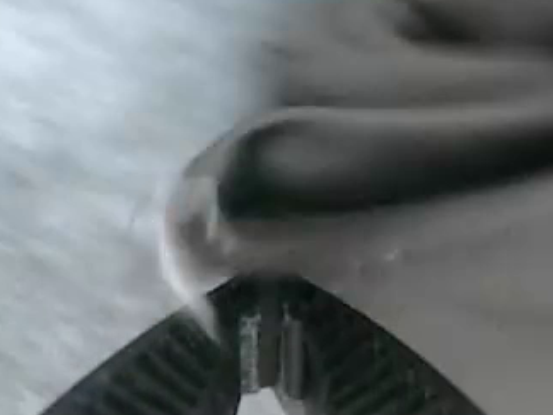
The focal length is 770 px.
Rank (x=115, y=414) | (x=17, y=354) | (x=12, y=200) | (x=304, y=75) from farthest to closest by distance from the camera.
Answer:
1. (x=17, y=354)
2. (x=12, y=200)
3. (x=304, y=75)
4. (x=115, y=414)

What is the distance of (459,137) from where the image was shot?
0.12 metres

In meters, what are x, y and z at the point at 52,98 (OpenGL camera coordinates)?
(-0.037, 0.018, -0.131)

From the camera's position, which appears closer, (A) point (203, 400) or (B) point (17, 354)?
(A) point (203, 400)

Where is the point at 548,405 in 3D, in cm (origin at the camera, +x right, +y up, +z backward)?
(5.7, -4.1, -15.9)

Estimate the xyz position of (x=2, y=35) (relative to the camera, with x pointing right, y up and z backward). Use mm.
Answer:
(-44, 28, -126)

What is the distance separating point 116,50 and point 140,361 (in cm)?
4.9

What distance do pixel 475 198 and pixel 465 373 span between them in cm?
4.4

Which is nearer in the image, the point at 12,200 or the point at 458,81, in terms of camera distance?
the point at 458,81

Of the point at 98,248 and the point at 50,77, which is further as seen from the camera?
the point at 98,248

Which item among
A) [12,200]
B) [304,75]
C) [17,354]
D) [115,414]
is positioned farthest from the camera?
[17,354]

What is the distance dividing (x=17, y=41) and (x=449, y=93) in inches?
2.73

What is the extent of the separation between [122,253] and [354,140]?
0.05 meters

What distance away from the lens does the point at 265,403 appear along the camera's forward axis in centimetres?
16.7

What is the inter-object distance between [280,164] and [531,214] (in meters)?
0.04

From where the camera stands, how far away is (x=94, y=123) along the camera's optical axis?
13.3 cm

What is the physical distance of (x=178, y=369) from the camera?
109 mm

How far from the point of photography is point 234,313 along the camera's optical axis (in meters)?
0.12

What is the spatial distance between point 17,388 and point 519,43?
129 millimetres

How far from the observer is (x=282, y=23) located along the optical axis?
0.388 ft

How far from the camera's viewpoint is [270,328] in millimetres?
124

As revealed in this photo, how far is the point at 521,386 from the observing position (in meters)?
0.16

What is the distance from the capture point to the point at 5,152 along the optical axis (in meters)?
0.14
